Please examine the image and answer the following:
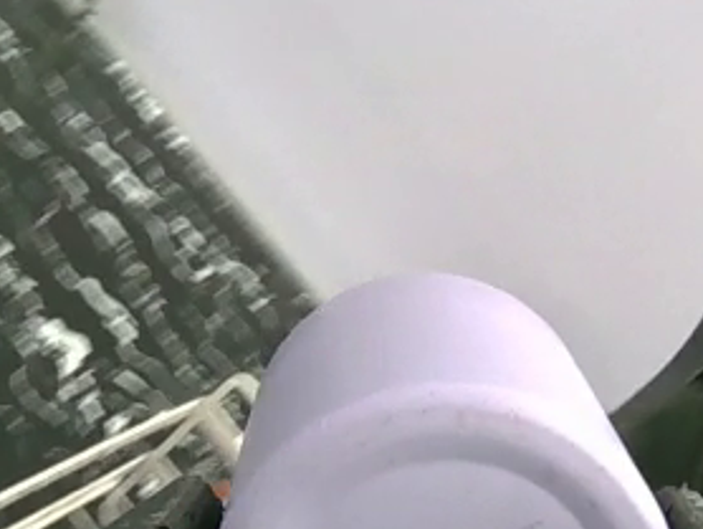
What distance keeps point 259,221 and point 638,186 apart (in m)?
0.319

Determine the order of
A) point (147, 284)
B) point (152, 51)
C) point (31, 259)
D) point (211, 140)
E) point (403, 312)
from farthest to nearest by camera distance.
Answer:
point (152, 51)
point (211, 140)
point (147, 284)
point (31, 259)
point (403, 312)

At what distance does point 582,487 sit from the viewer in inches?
4.37

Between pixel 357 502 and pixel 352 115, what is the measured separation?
78.5 centimetres

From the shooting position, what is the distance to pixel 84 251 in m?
0.695

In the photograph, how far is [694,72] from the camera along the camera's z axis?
2.445 ft

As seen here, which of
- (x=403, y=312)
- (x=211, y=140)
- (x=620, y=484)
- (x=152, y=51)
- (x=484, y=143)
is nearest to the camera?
(x=620, y=484)

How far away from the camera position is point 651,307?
788mm

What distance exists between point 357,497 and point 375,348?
0.081ft

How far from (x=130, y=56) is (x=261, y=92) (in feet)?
0.470

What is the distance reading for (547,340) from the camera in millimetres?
153

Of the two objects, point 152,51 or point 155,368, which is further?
point 152,51

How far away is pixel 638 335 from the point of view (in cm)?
79.7

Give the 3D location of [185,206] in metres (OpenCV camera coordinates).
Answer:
(-0.129, -0.044, 0.809)

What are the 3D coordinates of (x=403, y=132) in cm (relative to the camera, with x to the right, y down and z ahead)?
(4.6, -11.1, 86.4)

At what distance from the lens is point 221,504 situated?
0.440 ft

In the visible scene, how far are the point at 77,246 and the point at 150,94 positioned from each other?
235mm

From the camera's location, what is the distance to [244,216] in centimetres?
85.6

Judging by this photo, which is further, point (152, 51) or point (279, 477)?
point (152, 51)

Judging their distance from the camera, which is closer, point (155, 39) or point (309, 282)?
point (309, 282)

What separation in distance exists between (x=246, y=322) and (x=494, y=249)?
0.225 metres

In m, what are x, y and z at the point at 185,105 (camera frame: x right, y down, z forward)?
(-0.151, -0.145, 0.958)

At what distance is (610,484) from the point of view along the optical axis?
112 mm
